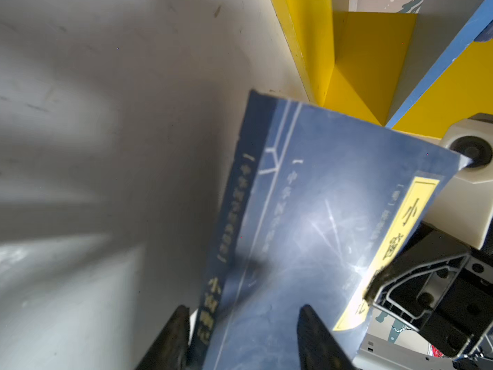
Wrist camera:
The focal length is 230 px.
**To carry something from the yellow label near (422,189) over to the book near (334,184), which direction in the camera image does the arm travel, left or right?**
left

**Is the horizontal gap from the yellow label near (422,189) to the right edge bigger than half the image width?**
no

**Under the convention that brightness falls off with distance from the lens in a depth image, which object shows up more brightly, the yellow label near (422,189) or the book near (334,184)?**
the book

